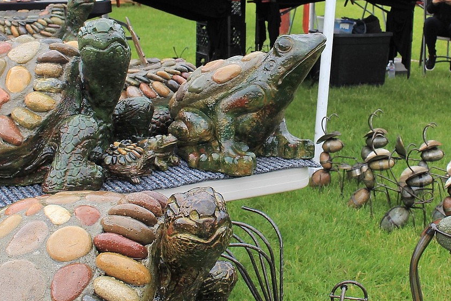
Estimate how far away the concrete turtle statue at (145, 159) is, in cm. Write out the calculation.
Opposite edges: (102, 166), (178, 156)
Physical size: about 19.8 cm
Apparent size = sqrt((178 - 102)^2 + (166 - 156)^2) = 77 px
Focal length: about 630 px
Depth = focal length * physical size / apparent size = 630 * 19.8 / 77 = 162.0 cm
